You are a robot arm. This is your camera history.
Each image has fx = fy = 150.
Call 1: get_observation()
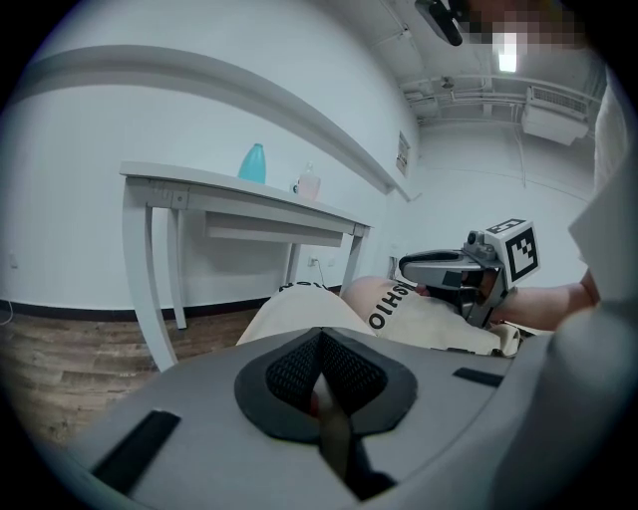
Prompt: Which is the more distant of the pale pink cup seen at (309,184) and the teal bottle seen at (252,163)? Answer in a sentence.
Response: My answer is the pale pink cup.

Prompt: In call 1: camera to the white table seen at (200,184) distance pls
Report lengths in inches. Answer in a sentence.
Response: I'd say 8.8 in.

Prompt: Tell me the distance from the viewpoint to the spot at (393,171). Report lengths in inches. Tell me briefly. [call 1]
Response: 62.0 in.

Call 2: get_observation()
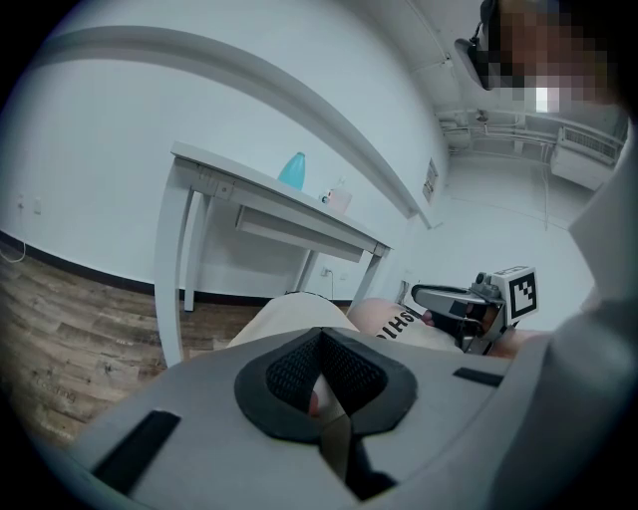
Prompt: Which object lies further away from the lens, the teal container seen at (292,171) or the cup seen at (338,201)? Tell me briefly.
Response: The cup, I'd say.

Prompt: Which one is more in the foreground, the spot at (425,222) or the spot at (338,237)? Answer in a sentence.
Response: The spot at (338,237) is the nearer one.

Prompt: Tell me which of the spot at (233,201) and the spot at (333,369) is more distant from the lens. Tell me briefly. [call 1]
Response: Farther: the spot at (233,201)

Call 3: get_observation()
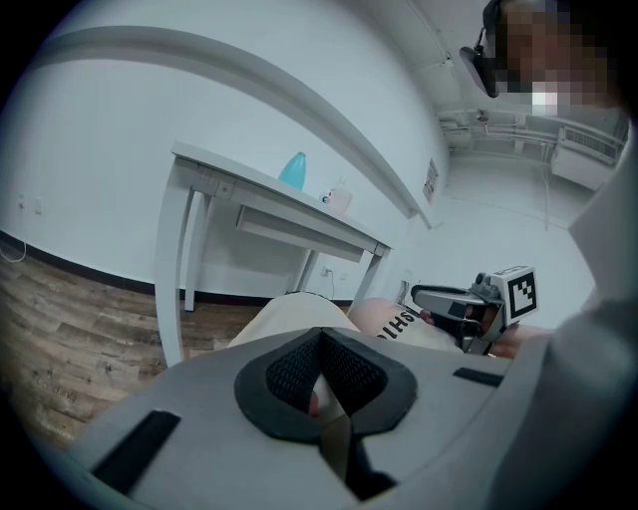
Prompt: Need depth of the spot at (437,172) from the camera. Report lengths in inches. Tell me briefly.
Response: About 67.8 in from the camera.

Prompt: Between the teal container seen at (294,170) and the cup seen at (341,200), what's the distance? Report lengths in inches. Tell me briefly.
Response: Close to 7.8 in.

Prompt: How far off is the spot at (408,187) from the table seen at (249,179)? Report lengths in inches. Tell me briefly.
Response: About 64.6 in.

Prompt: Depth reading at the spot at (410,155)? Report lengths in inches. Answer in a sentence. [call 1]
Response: That's 71.8 in.

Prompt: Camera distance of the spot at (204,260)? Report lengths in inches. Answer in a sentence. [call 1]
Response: The depth is 28.6 in.

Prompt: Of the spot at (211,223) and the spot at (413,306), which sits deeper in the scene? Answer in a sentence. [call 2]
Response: It would be the spot at (413,306).

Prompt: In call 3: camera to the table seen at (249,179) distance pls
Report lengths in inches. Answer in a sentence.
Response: I'd estimate 10.3 in.

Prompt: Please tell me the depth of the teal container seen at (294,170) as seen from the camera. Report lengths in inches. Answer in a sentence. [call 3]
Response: The camera is 15.6 in from the teal container seen at (294,170).

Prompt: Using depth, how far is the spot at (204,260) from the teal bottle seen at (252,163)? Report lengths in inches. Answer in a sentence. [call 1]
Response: It comes to 26.4 in.

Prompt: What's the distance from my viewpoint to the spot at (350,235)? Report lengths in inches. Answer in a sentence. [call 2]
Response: The spot at (350,235) sits about 19.6 in away.

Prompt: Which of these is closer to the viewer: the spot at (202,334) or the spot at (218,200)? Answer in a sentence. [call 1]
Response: The spot at (218,200) is nearer.

